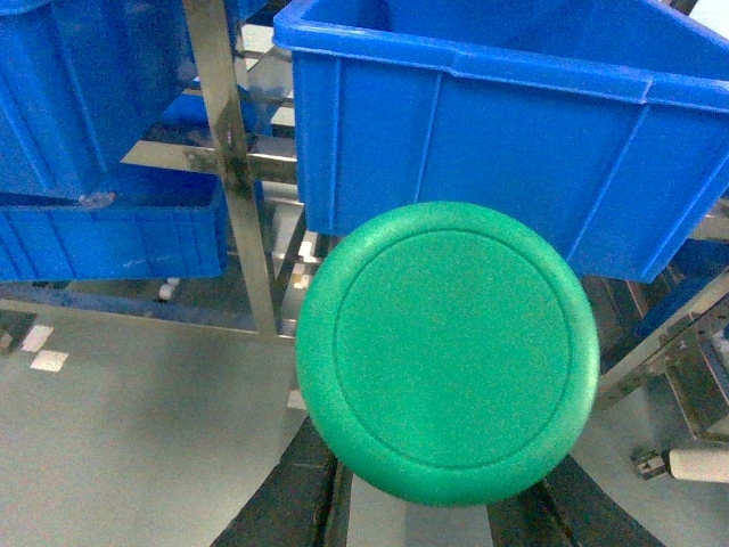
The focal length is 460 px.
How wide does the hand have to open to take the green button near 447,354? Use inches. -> 1.7
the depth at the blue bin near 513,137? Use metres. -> 0.317
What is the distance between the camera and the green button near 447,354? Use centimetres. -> 6.5
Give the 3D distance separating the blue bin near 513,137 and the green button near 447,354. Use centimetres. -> 28.9
